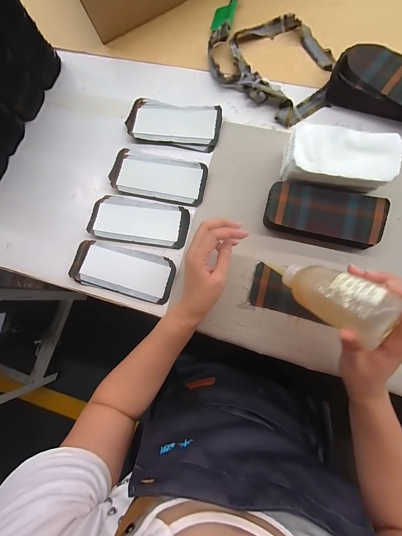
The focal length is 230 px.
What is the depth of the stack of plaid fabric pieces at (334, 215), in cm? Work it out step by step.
Endpoints: (266, 203), (384, 227)
True size ≈ 18.9 cm
Size in pixels = √((384 - 266)² + (227 - 203)²) = 120 px
Depth = focal length · true size / size in pixels = 230 · 18.9 / 120 = 36.2 cm
